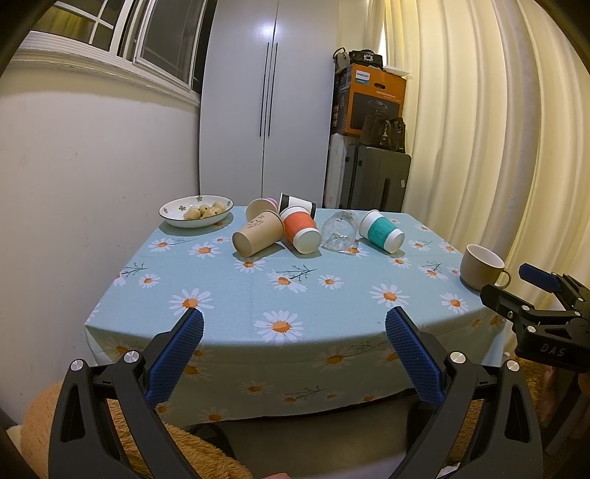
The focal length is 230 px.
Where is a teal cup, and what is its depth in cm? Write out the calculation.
Pixel: (382, 230)
Edges: (373, 244), (389, 220)
Apparent span = √((389 − 373)² + (244 − 220)²) = 29 px
Physical span ≈ 6.4 cm
Depth = focal length × physical span / apparent span = 230 × 6.4 / 29 = 50.8 cm
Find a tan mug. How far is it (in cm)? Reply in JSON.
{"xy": [481, 267], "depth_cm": 33.1}
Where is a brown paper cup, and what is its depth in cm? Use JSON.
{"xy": [258, 236], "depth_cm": 41.0}
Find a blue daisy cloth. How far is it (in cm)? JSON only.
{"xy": [295, 295], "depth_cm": 33.7}
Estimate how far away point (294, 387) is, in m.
0.30
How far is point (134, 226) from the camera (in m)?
0.77
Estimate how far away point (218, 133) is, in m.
1.50
